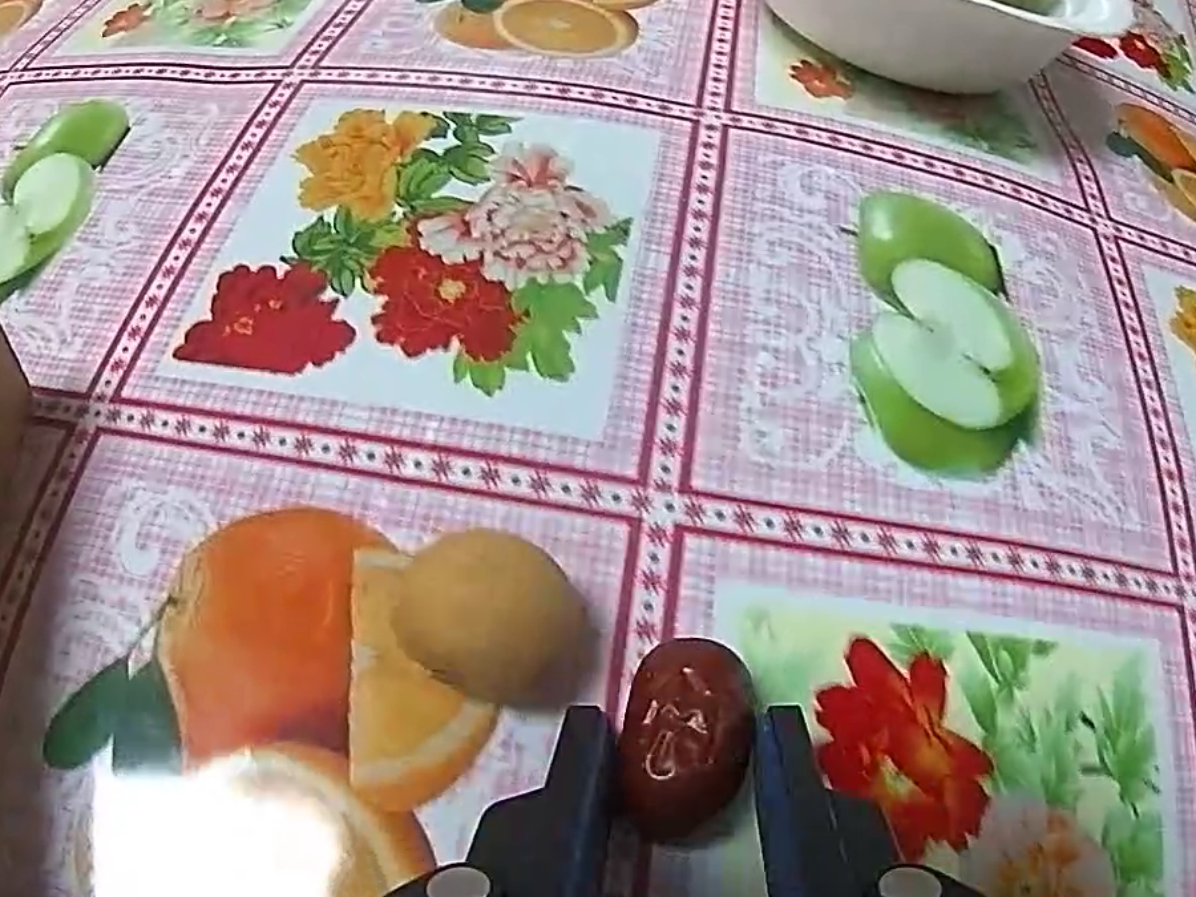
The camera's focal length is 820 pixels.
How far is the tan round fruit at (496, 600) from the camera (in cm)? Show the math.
True span ≈ 2.6 cm
Endpoints: (476, 701), (510, 533)
Span in pixels = √((510 − 476)² + (701 − 533)²) = 171 px
Depth = focal length × true span / span in pixels = 820 × 2.6 / 171 = 12.5 cm
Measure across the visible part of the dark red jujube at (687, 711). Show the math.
True span ≈ 3.2 cm
Endpoints: (680, 844), (692, 637)
Span in pixels = √((692 − 680)² + (844 − 637)²) = 207 px
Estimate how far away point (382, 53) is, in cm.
20.3
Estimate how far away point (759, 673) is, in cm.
13.8
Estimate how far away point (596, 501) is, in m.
0.148
